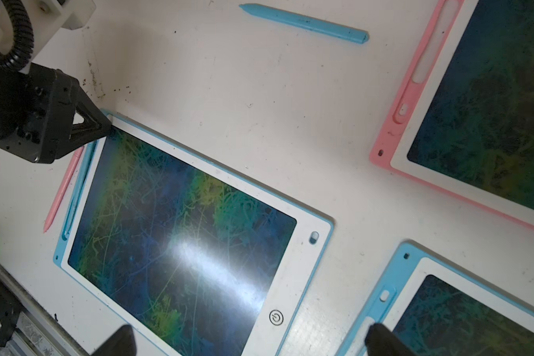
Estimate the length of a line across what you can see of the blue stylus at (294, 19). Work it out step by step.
Physical span ≈ 12.2 cm
Endpoints: (239, 5), (367, 38)
Span in pixels = √((367 − 239)² + (38 − 5)²) = 132 px
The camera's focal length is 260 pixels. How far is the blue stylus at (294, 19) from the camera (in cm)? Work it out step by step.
Distance from the camera = focal length × physical span ÷ span in pixels = 260 × 12.2 ÷ 132 = 24.0 cm
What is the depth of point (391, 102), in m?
0.211
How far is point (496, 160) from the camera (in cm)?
18.5
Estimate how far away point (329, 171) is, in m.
0.225
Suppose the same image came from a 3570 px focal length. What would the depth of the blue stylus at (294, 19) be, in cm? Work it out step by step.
Distance from the camera = focal length × physical span ÷ span in pixels = 3570 × 12.2 ÷ 132 = 330.0 cm
